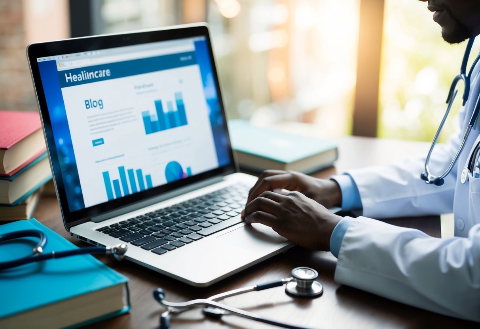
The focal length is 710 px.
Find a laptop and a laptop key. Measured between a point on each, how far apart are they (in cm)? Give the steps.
Laptop: pixel (148, 152), depth ≈ 108.2 cm
Laptop key: pixel (220, 226), depth ≈ 100.0 cm
Difference across the image ≈ 15.4 cm
Depth difference = 108.2 - 100.0 = 8.2 cm
Total distance = √(difference across the image² + depth difference²) = √(15.4² + 8.2²) = 17.4 cm
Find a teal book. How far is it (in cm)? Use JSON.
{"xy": [278, 150], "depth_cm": 129.7}
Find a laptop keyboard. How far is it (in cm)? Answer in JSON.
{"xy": [183, 221], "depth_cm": 101.5}
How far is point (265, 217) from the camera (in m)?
0.981
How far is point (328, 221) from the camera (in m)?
0.949
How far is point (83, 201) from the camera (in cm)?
100.3
